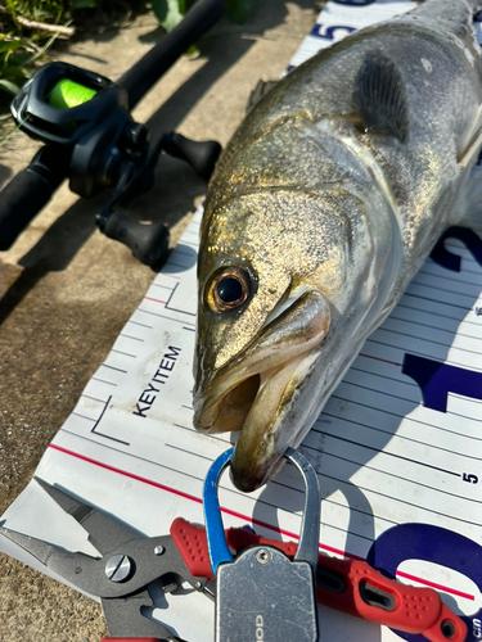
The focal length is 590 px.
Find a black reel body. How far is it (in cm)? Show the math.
Position in the image: (59, 117)
Opposite edges: (12, 112), (126, 95)
Span in the image = sqrt((126 - 12)^2 + (112 - 95)^2) = 115 px
Real span ≈ 7.8 cm
Depth = focal length * real span / span in the image = 590 * 7.8 / 115 = 40.0 cm
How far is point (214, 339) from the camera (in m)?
0.292
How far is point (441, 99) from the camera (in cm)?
38.1
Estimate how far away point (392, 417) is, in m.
0.348
